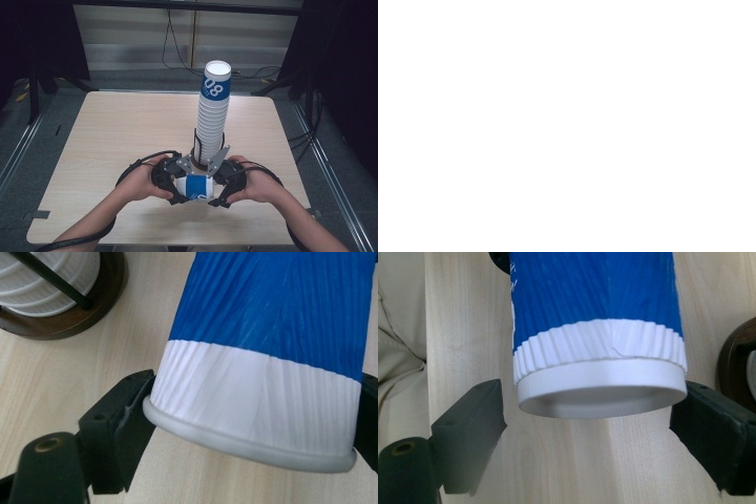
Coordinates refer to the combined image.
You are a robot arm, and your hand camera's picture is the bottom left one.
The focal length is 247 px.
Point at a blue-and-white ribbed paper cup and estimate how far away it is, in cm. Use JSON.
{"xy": [271, 338], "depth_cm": 5.8}
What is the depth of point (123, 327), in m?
0.181
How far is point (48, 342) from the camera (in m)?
0.179
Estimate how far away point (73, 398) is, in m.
0.171
